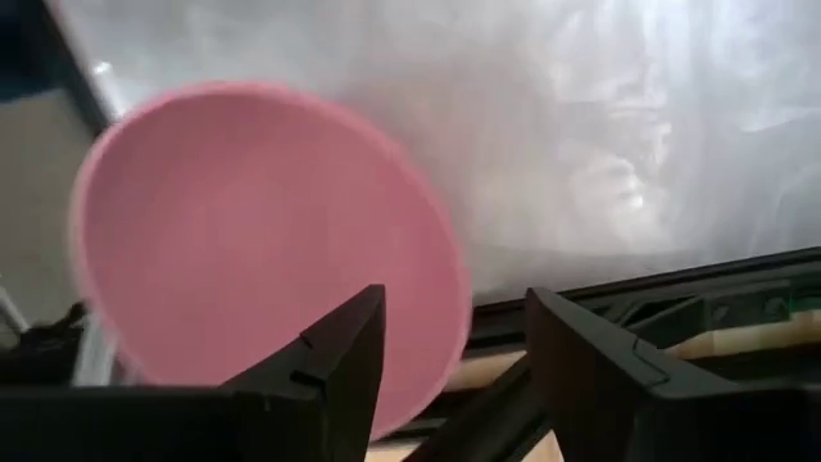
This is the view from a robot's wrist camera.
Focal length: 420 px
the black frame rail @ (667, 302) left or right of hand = right
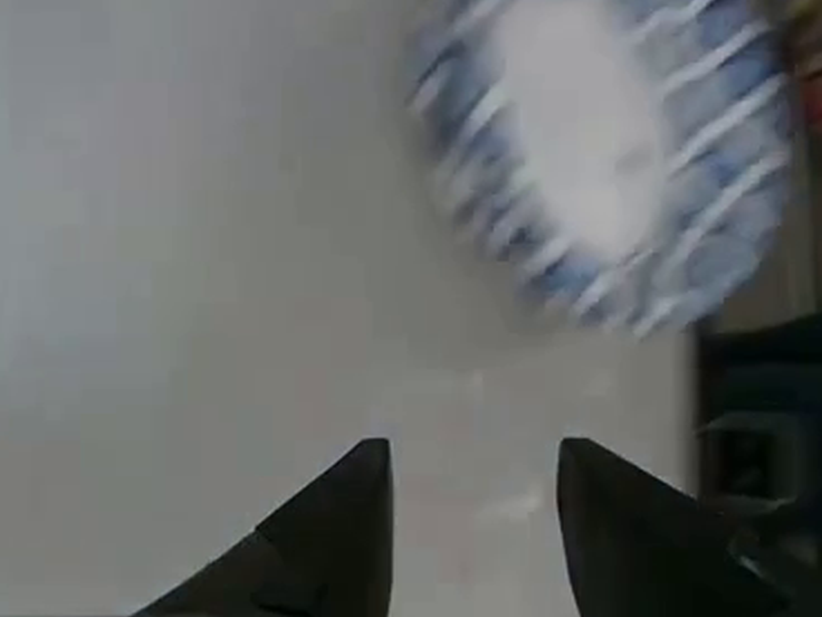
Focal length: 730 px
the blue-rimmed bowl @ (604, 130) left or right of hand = right
